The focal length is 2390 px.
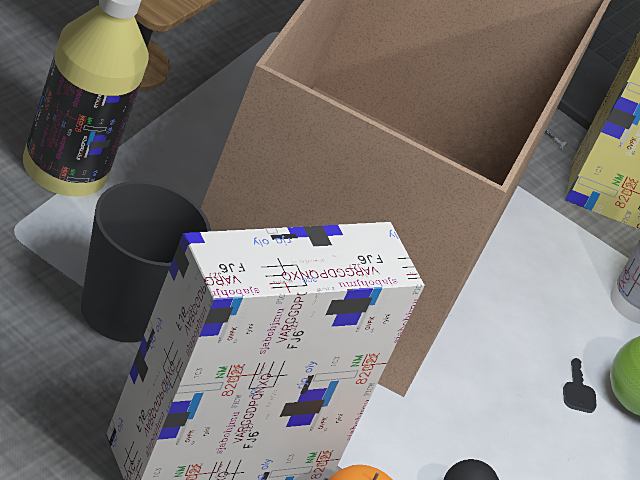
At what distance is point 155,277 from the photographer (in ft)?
5.66

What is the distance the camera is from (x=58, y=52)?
181.5 centimetres

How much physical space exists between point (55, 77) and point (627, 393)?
0.51 metres

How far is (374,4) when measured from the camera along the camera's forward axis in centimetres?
200.4

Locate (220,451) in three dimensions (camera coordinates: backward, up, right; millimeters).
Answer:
(-1671, -148, -69)

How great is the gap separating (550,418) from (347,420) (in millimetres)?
233

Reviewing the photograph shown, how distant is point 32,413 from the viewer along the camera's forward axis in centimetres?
170.6

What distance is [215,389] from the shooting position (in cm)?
161.5

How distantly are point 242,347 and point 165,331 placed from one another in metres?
0.06

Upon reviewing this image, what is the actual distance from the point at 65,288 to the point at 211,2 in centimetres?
28.9

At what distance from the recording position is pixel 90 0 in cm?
206.9

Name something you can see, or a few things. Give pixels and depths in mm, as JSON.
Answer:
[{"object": "box", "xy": [263, 352], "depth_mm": 1604}, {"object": "bottle", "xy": [87, 100], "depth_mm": 1814}]

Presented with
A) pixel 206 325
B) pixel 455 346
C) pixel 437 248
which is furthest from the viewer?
pixel 455 346

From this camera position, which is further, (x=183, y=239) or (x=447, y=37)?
(x=447, y=37)

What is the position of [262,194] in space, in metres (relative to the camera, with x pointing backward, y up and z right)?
(-1.774, 0.034, -0.043)

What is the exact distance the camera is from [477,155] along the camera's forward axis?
2.05 meters

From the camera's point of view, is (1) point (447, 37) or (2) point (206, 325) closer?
(2) point (206, 325)

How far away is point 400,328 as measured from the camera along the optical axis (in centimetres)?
164.3
